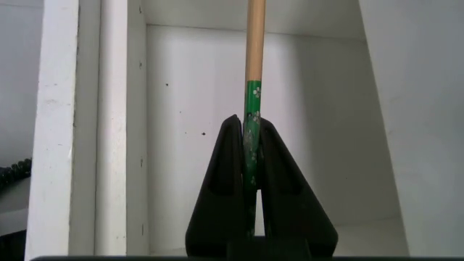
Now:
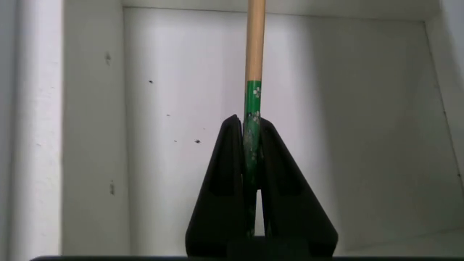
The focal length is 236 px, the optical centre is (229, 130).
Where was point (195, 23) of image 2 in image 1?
[203, 38]
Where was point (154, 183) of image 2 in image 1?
[168, 165]
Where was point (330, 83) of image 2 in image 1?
[312, 88]
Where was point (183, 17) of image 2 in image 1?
[194, 33]
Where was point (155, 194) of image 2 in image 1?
[169, 174]
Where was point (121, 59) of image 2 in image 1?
[145, 66]
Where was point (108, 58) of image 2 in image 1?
[140, 65]
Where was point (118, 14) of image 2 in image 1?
[143, 31]
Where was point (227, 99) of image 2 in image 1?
[228, 100]
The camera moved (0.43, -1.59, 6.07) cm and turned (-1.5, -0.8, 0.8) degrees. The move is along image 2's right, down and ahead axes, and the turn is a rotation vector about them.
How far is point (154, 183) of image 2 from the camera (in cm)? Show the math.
Same point in image 1: (168, 165)
Lens distortion: small
With the camera's turn undone = (168, 165) rotated by (1.5, 0.8, -0.8) degrees = (172, 159)
Shift in y = 159 - 183 = -24 px
Pixels from centre = 159 - 130 = 29 px
Depth = (focal length * move down - pixels from centre * move ahead) / shift = (236 * (-1.59) - 29 * 6.07) / (-24) = (-375.24 - 176.03) / (-24) = -551.27 / (-24) = 23.0 cm
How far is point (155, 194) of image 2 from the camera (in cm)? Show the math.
Same point in image 1: (169, 174)
Lens distortion: small
With the camera's turn undone = (169, 174) rotated by (1.5, 0.8, -0.8) degrees = (173, 168)
Shift in y = 168 - 194 = -26 px
Pixels from centre = 168 - 130 = 38 px
Depth = (focal length * move down - pixels from centre * move ahead) / shift = (236 * (-1.59) - 38 * 6.07) / (-26) = (-375.24 - 230.66) / (-26) = -605.9 / (-26) = 23.3 cm
